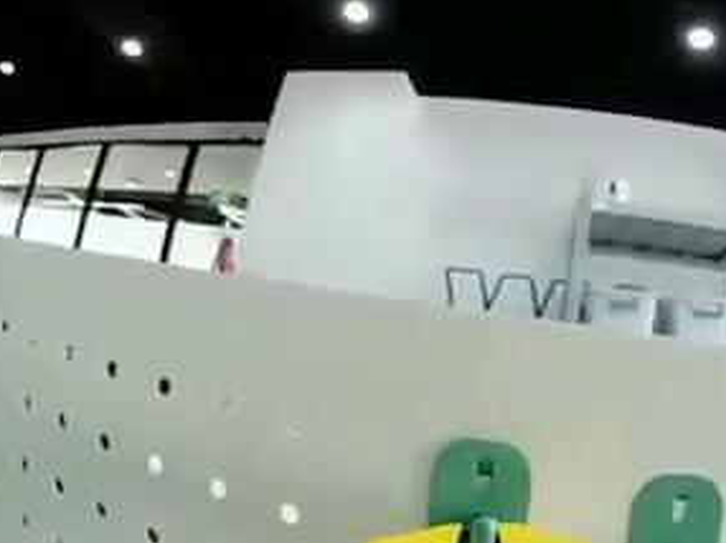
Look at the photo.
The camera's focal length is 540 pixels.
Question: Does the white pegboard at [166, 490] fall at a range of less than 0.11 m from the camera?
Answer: no

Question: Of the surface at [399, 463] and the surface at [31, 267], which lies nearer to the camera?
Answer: surface at [399, 463]

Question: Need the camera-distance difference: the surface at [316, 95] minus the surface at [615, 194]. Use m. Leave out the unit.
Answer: 0.98

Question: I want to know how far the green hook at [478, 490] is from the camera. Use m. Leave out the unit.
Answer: 0.13

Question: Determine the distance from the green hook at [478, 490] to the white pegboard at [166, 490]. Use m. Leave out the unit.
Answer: 0.10

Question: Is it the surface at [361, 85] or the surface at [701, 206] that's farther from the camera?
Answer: surface at [361, 85]

